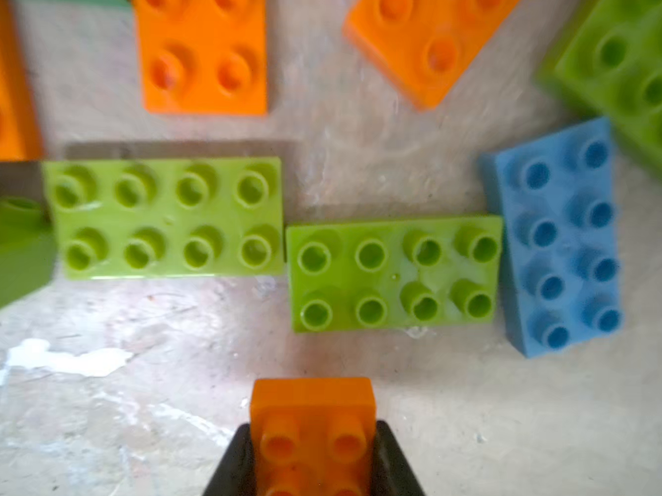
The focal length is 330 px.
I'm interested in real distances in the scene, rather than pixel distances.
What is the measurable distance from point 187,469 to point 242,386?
1.61 inches

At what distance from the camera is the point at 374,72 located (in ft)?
0.317

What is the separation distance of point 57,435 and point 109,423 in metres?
0.020

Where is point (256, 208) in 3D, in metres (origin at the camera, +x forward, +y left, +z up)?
(0.093, 0.021, 0.010)

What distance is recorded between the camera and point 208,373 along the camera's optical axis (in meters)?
0.114

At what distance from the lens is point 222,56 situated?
0.261 feet

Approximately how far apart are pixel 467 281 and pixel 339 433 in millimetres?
56

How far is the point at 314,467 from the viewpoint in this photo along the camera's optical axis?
0.084m

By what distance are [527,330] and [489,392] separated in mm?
30

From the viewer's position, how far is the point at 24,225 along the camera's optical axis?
8.6cm

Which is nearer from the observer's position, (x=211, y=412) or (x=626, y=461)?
(x=211, y=412)

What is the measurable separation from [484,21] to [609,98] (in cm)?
4.1

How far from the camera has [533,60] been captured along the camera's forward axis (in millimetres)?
100

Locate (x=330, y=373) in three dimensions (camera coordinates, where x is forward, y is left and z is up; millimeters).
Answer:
(119, 1, -42)

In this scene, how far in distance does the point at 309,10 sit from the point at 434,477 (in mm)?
159

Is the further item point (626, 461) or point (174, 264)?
point (626, 461)

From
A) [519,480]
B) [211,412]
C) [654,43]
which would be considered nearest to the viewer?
[654,43]

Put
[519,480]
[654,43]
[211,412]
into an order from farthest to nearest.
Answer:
[519,480], [211,412], [654,43]

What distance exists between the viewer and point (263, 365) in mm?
116

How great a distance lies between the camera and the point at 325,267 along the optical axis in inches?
3.70

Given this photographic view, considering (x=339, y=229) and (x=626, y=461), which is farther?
(x=626, y=461)

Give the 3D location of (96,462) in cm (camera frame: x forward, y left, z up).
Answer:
(11.9, 8.9, -7.5)

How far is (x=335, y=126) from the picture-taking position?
99 millimetres
